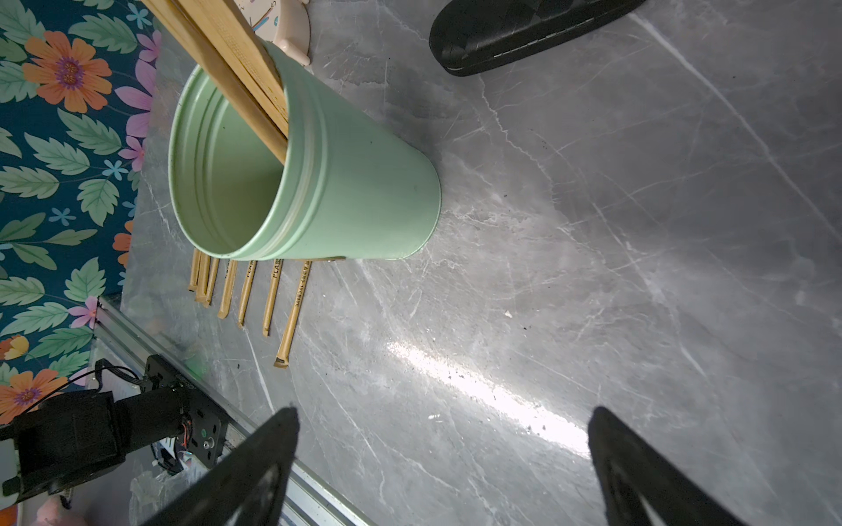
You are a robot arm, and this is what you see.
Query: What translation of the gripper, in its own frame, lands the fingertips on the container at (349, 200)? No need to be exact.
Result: Left: 0.05 m, up: 0.04 m, forward: 0.10 m.
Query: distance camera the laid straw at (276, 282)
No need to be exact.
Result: About 0.35 m.
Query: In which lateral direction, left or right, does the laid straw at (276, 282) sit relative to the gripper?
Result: Left.
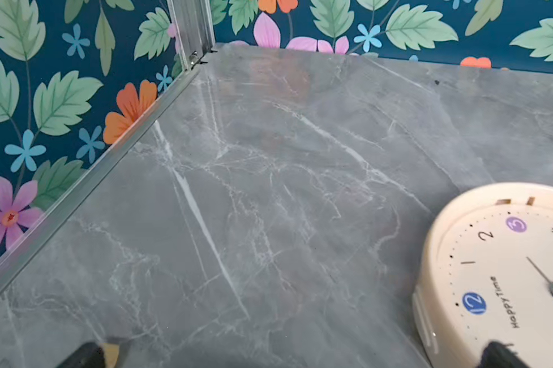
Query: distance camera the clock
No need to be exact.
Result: About 0.19 m.
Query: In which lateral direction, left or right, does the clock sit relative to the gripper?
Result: Right.
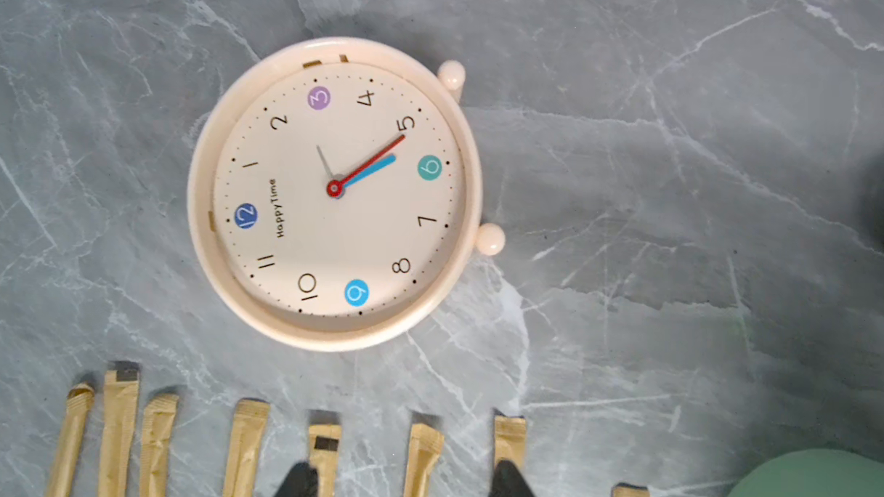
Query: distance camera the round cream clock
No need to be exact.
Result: About 0.21 m.
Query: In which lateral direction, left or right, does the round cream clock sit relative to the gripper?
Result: Left.
